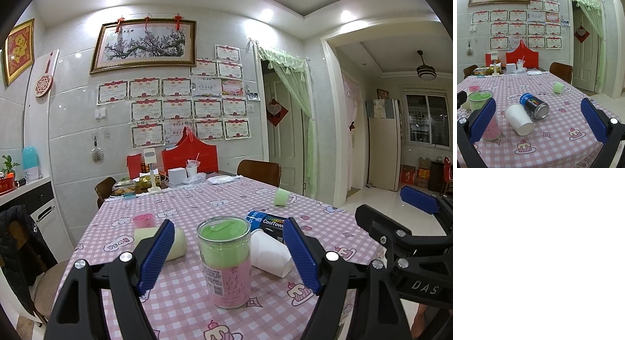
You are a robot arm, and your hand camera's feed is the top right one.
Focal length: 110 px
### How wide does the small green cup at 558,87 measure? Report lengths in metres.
0.063 metres

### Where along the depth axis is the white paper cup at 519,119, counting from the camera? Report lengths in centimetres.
26.5 centimetres

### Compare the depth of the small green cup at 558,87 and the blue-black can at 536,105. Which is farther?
the small green cup

